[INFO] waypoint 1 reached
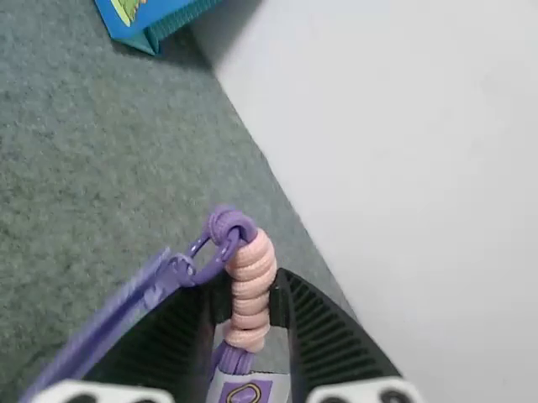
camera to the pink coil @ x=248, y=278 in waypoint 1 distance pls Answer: approximately 5.0 inches
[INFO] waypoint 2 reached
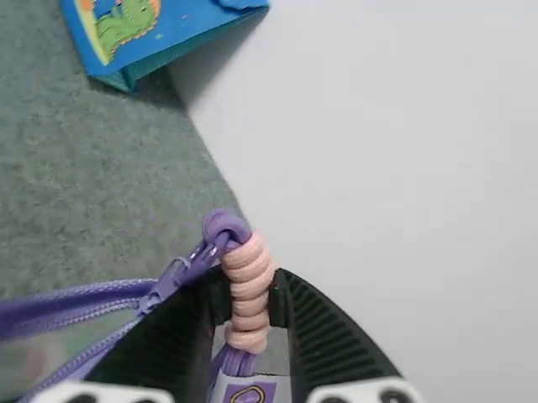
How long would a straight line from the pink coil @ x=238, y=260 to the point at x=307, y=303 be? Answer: approximately 1.0 inches
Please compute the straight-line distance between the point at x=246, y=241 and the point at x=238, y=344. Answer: approximately 1.3 inches
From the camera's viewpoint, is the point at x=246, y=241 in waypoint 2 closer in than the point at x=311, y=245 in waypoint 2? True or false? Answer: true
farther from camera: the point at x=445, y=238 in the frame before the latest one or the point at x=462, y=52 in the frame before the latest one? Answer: the point at x=445, y=238 in the frame before the latest one
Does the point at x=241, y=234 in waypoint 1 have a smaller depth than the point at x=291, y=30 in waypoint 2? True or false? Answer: true
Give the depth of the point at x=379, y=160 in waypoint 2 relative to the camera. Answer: approximately 17.2 inches
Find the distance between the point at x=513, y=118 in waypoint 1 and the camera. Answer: approximately 14.6 inches
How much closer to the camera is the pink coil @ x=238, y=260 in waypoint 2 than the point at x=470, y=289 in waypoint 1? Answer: 12.5 inches
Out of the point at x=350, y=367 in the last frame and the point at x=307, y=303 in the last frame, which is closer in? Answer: the point at x=350, y=367 in the last frame
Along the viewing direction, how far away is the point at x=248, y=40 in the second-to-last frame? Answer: approximately 20.6 inches
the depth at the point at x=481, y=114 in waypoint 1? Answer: approximately 15.1 inches
